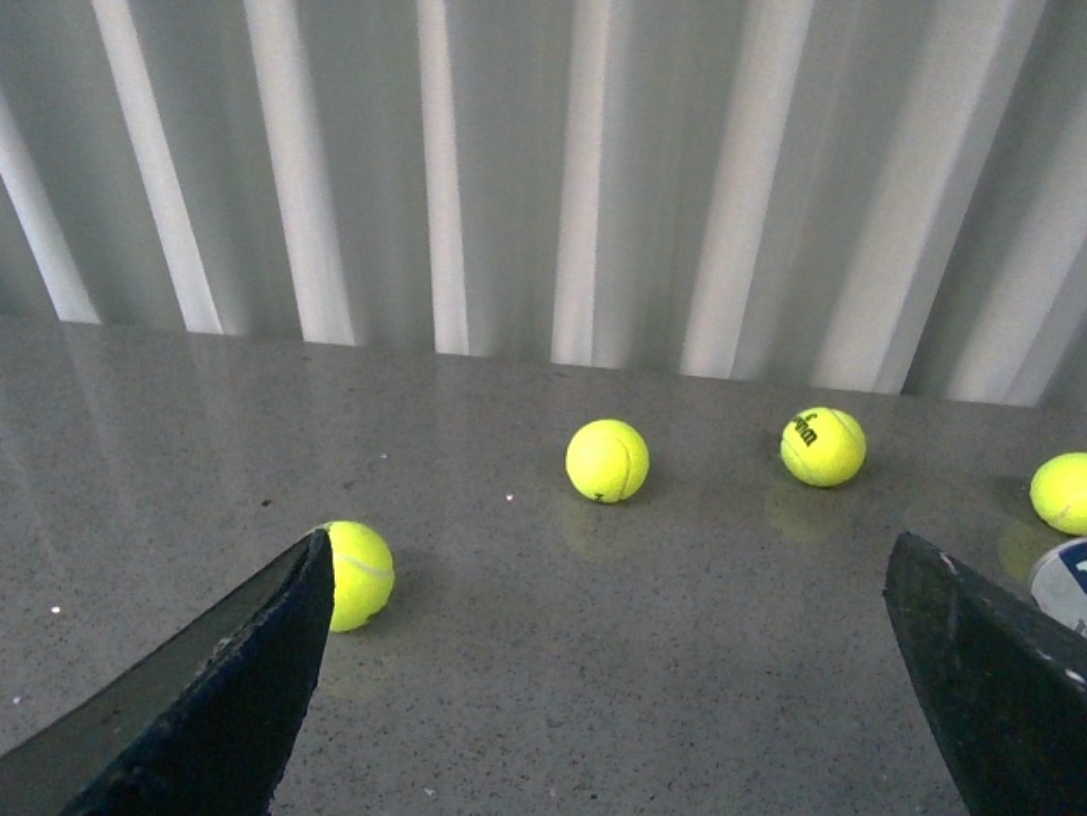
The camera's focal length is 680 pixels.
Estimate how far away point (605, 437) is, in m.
0.536
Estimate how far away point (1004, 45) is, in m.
0.556
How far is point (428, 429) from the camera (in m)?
0.638
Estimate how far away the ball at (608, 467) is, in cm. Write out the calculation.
Real span: about 6.7 cm
Endpoints: (608, 419), (608, 502)
Span in pixels = 502 - 419 = 83 px
Depth = focal length * real span / span in pixels = 680 * 6.7 / 83 = 54.9 cm
